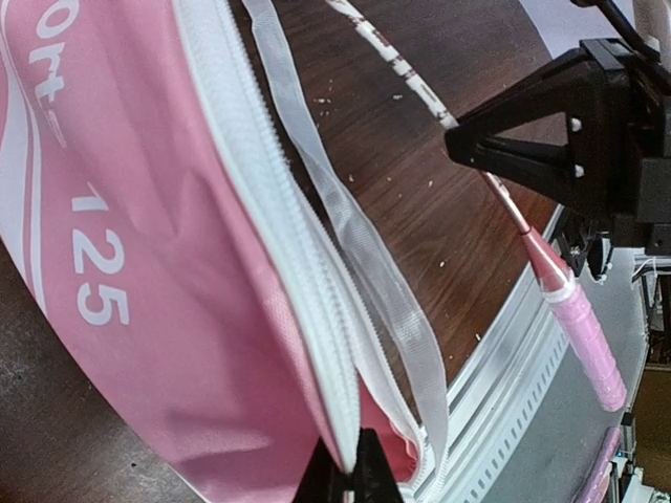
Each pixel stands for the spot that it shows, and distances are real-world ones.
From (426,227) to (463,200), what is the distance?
1.88 inches

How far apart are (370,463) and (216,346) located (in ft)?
0.210

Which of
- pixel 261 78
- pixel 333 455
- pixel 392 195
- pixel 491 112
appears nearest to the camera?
pixel 333 455

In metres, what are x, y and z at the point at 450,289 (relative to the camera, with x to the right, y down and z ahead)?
(0.073, 0.019, 0.237)

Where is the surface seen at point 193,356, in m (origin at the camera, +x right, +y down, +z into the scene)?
(-0.051, 0.032, 0.110)

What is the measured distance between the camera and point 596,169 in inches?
4.30

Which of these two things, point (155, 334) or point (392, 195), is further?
point (392, 195)

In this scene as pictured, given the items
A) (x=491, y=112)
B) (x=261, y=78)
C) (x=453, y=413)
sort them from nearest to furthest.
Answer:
(x=491, y=112)
(x=261, y=78)
(x=453, y=413)

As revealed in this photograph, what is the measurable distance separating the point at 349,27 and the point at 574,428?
1.629 feet

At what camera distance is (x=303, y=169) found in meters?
0.182

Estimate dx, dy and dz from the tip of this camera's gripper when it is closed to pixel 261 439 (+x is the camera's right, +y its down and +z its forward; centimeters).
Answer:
(-3.1, 1.1, 2.1)

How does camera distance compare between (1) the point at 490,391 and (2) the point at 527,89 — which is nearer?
(2) the point at 527,89

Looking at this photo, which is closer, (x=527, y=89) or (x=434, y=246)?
(x=527, y=89)

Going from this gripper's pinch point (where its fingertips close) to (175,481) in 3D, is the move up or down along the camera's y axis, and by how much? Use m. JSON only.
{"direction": "down", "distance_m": 0.055}

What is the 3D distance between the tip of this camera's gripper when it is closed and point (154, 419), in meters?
0.076

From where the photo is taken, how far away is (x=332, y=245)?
0.180 m

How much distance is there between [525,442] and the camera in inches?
11.29

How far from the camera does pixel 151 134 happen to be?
0.098 m

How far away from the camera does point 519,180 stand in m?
0.147

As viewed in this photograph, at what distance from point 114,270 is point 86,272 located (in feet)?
0.039

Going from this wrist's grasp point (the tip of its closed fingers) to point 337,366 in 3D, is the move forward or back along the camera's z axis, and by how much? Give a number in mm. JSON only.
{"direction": "back", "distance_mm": 25}

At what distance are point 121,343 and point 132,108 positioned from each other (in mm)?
81

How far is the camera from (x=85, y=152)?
0.313 ft

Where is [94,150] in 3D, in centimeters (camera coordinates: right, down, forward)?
(-8.5, -3.8, 9.6)

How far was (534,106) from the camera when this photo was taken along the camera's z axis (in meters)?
0.115

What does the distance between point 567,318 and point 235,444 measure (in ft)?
0.643

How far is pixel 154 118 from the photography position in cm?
9.7
